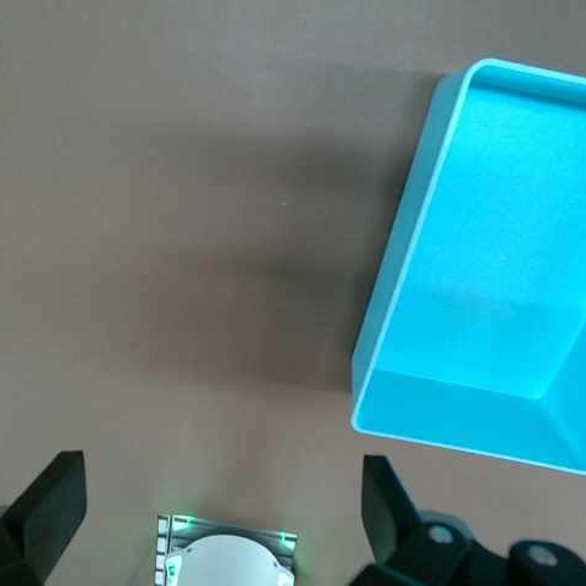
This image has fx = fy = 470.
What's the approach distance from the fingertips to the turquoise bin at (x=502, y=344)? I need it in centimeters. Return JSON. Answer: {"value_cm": 33.4}
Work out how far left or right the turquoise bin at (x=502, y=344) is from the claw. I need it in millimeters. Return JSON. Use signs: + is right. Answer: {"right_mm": 273}
